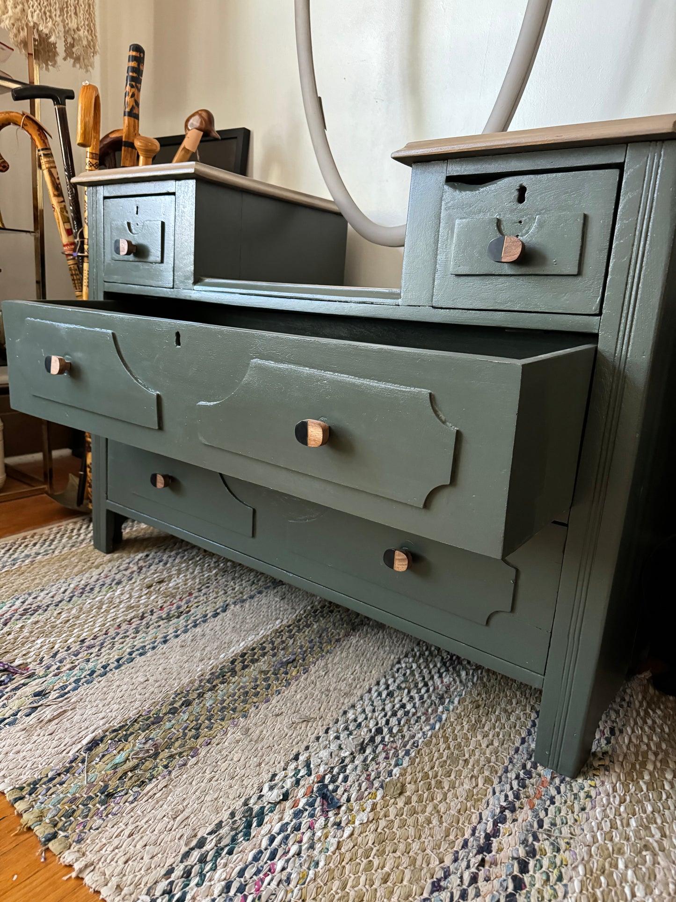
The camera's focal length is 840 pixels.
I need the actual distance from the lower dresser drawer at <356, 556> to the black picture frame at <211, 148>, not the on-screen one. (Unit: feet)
From the lower dresser drawer at <356, 556> to the black picture frame at <211, 148> it is 3.8 feet.
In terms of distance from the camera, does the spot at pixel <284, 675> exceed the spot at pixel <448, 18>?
No.
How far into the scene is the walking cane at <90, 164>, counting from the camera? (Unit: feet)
The walking cane at <90, 164> is at a depth of 5.7 feet.
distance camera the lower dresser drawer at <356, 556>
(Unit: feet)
Measured from the camera, the lower dresser drawer at <356, 556> is 4.4 feet away.
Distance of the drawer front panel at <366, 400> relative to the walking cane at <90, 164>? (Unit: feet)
Measured in 3D, the distance from the walking cane at <90, 164> to the drawer front panel at <366, 400> is 3.5 feet.
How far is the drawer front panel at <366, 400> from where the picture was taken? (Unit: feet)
The depth at the drawer front panel at <366, 400> is 3.3 feet.
